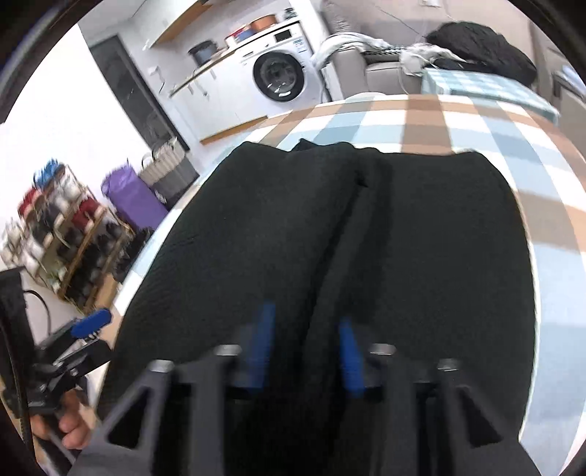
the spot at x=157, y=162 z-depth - 117.8 cm
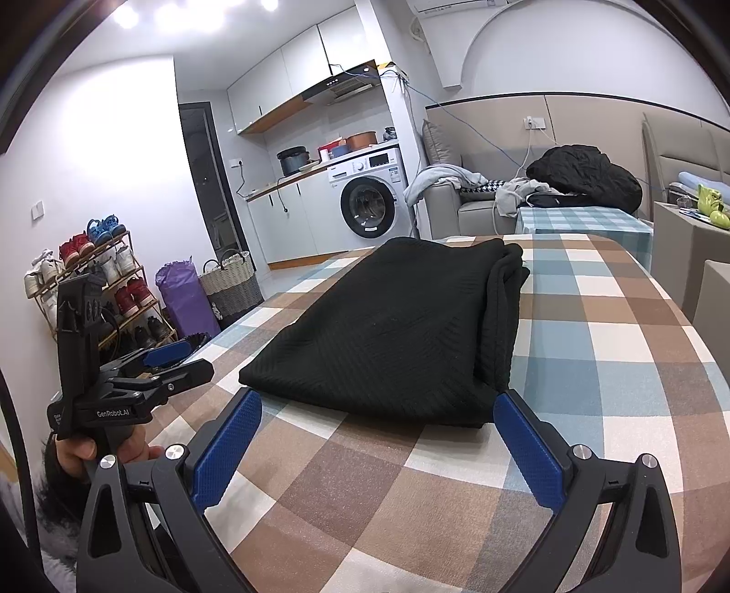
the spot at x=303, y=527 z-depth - 13.7 cm
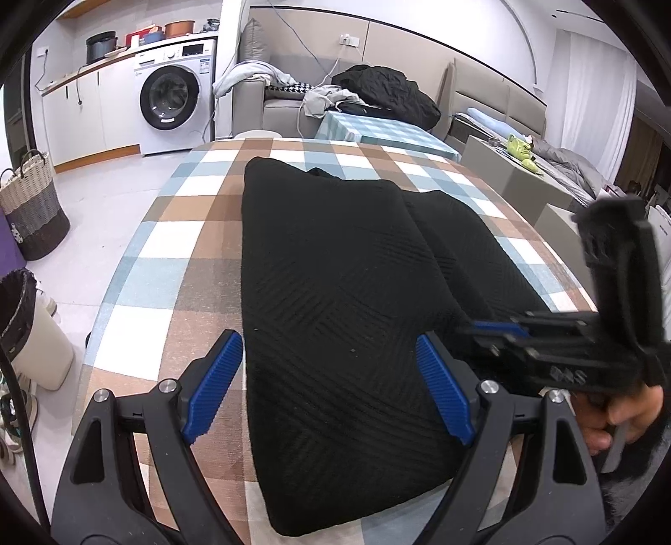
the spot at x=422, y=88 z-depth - 211.4 cm
